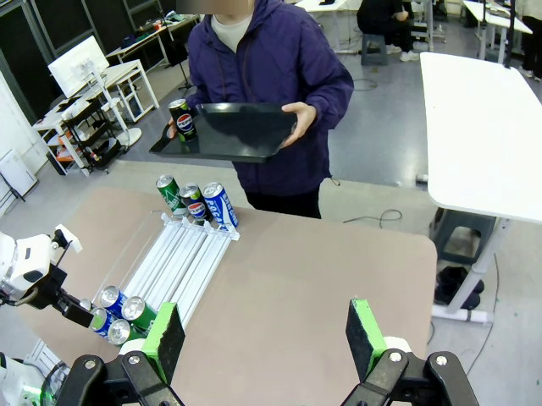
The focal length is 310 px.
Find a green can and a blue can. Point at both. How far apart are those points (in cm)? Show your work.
Green can: pixel (168, 188), depth ≈ 76.6 cm
Blue can: pixel (215, 196), depth ≈ 69.4 cm
Gap across the image ≈ 14.3 cm
Depth gap = 76.6 - 69.4 = 7.2 cm
Straight-line distance = √(gap across the image² + depth gap²) = √(14.3² + 7.2²) = 16.0 cm
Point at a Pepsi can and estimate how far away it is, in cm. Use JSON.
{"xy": [179, 110], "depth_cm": 68.6}
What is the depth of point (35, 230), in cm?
245.8
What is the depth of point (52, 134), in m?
3.18
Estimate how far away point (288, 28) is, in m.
0.63
